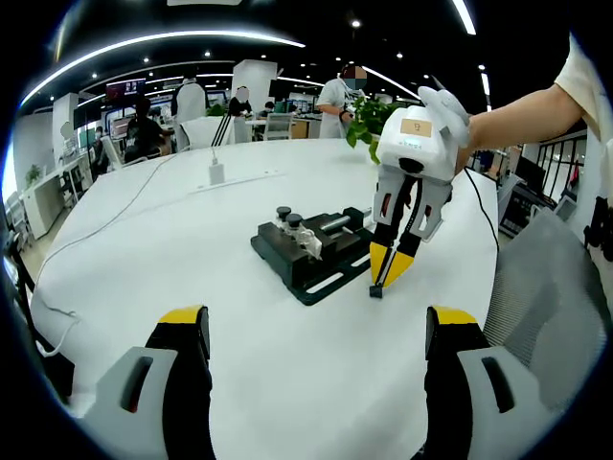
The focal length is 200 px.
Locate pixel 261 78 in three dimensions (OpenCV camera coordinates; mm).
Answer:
(-1343, -3728, 4159)

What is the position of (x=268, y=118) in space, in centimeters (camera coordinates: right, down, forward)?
(-69.2, -159.1, 276.7)

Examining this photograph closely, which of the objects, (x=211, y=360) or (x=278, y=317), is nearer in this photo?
(x=211, y=360)

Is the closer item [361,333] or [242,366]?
[242,366]

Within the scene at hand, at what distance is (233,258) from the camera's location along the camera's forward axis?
250mm

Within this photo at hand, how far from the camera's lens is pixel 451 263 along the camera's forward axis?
0.275 meters

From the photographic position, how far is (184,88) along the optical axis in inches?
48.49

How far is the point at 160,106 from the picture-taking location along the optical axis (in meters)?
3.583

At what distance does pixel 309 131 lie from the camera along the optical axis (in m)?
4.703

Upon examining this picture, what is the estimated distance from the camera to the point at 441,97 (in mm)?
110

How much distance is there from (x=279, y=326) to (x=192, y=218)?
26.3 centimetres

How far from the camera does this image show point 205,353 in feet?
0.241

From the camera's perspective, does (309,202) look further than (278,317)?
Yes

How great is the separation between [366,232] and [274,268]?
0.470ft

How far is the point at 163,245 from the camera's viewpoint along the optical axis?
0.812 ft

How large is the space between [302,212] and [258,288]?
19.4cm

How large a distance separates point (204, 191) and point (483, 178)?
1.695 m

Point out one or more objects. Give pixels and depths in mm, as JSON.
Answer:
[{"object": "small grey rubber stopper", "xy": [375, 291], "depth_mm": 210}, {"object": "black vise", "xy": [326, 257], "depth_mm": 231}]
